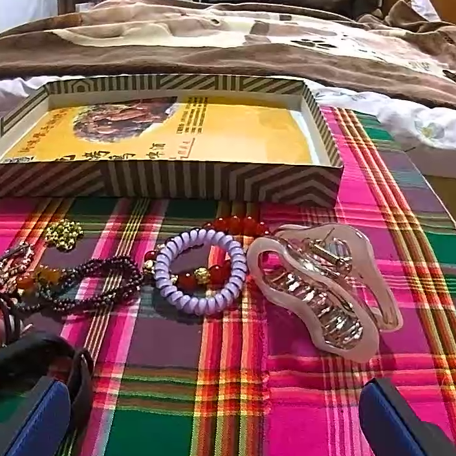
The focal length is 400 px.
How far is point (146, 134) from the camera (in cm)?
37.3
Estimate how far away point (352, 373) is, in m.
0.189
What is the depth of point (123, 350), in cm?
19.8
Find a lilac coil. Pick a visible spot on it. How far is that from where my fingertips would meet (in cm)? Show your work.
Where the fingertips would meet: at (214, 385), depth ≈ 12.9 cm
Lilac coil: at (187, 240), depth ≈ 23.1 cm
Forward = object depth - fingertip depth = 23.1 - 12.9 = 10.2 cm
Right of the fingertips ≈ -1.5 cm
Down from the fingertips ≈ -5.7 cm
Distance = √(forward² + right² + down²) = √(10.2² + (-1.5)² + (-5.7)²) = 11.8 cm
